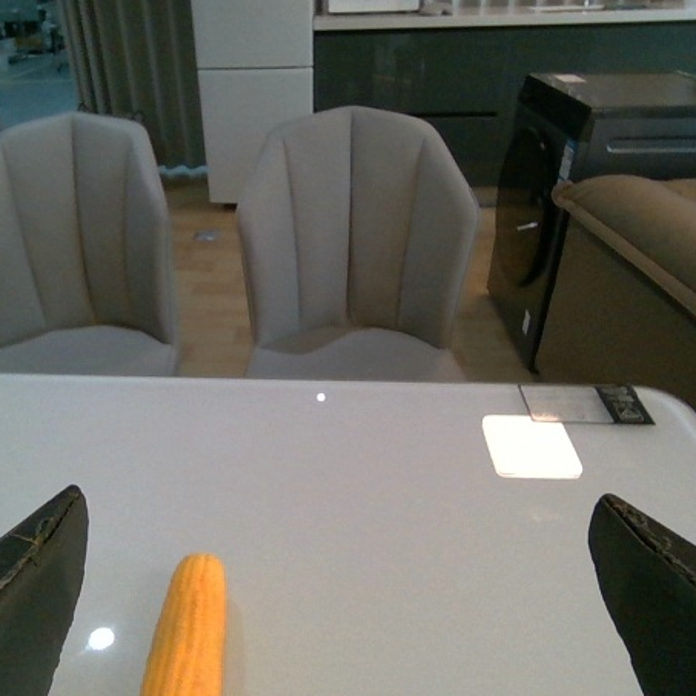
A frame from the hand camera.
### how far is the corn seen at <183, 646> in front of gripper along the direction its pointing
17.4 cm

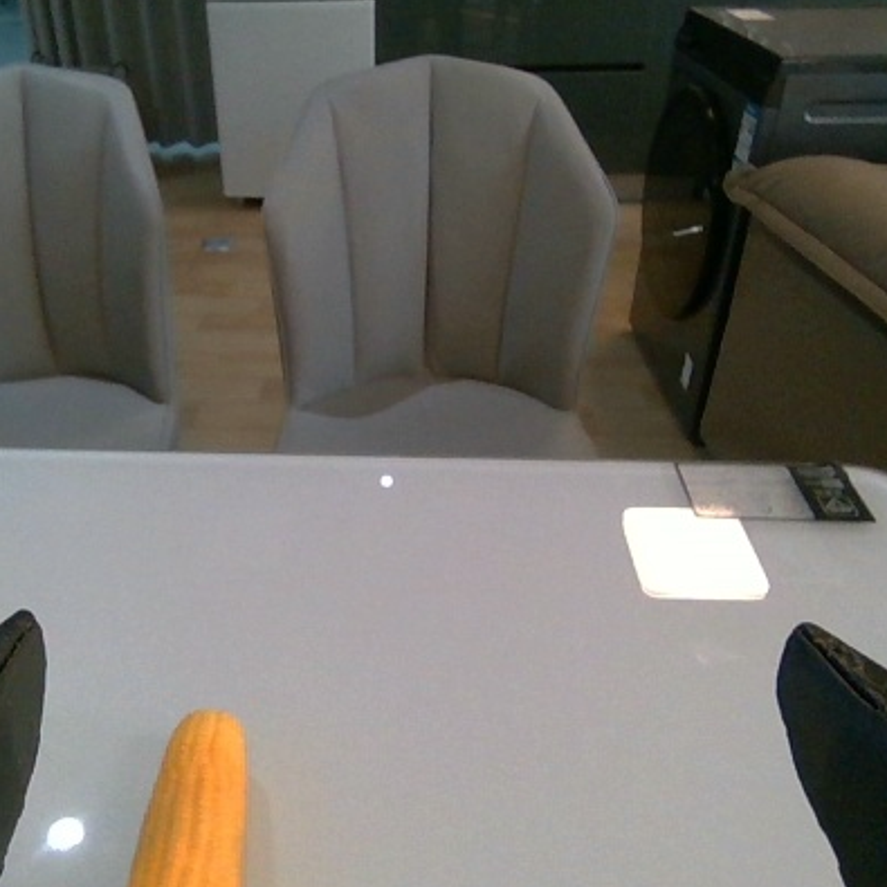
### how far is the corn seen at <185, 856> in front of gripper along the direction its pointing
16.8 cm

